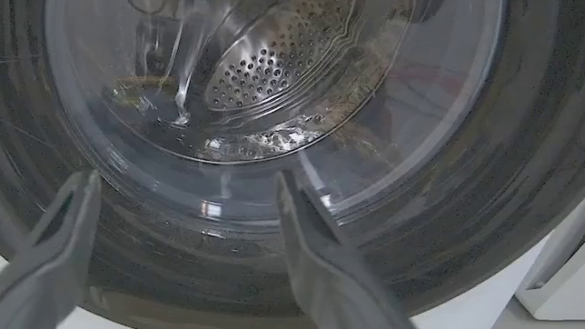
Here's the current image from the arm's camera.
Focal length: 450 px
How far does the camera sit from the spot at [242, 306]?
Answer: 38.0 centimeters or so.
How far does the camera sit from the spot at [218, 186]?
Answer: 38.8 centimeters or so.
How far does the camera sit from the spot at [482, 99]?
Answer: 35.9 centimeters or so.
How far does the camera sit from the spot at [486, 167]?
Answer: 36.7 centimeters or so.
